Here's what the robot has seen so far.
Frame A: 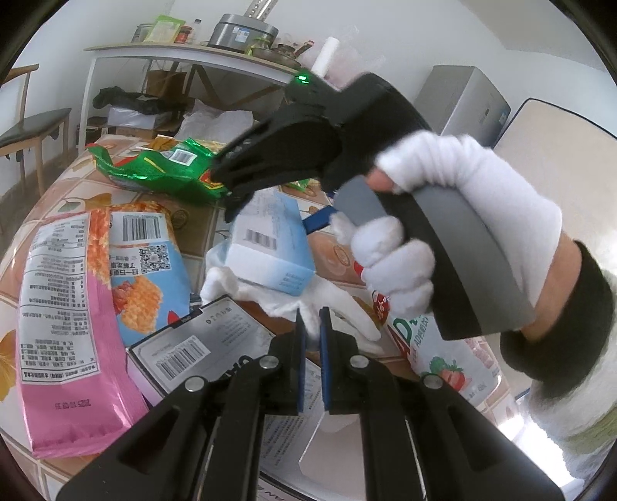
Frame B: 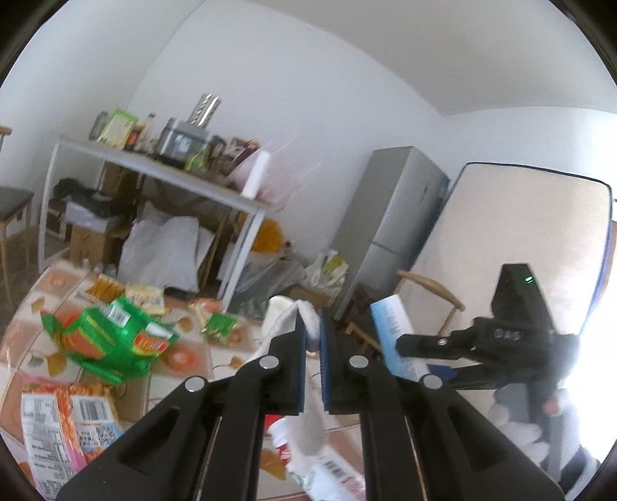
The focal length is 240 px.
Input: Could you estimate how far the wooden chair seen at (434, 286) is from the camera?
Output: About 111.3 cm.
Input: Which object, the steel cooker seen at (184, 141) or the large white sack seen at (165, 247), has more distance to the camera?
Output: The large white sack.
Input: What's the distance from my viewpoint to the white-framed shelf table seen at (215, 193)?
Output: About 79.7 cm.
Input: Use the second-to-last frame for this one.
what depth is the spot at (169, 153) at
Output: About 29.1 cm.
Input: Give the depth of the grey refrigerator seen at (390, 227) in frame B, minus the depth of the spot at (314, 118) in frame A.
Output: 165.4 cm.
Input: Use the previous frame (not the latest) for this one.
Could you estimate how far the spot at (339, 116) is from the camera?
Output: About 11.9 cm.
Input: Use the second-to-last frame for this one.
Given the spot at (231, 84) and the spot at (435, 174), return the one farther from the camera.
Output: The spot at (231, 84).
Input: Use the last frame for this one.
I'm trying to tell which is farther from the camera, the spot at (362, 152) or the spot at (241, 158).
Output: The spot at (362, 152).
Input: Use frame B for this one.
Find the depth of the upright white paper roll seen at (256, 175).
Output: About 78.6 cm.
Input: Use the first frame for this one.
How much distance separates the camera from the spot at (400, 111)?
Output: About 9.8 cm.
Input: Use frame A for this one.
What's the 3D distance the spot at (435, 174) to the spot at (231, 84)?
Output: About 196.4 cm.
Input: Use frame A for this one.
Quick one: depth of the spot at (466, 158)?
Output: About 8.4 cm.
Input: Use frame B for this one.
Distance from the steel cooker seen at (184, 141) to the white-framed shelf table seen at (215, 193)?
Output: About 31.5 cm.
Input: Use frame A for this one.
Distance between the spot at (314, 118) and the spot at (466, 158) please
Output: About 8.8 cm.
